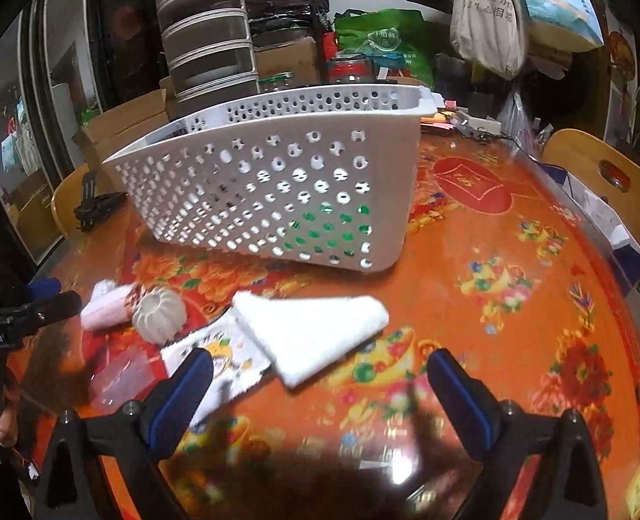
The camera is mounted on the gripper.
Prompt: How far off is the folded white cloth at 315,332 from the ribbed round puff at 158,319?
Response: 10.9 centimeters

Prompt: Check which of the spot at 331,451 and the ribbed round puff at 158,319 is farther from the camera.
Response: the ribbed round puff at 158,319

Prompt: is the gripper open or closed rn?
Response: The gripper is open.

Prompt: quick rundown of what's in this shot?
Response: A gripper's dark jaws reach over a cluttered orange table holding a perforated light-coloured basket, a folded white cloth, a printed packet and a ribbed round item, with bags and containers behind.

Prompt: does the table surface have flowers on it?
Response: Yes, the orange table surface has a floral print.

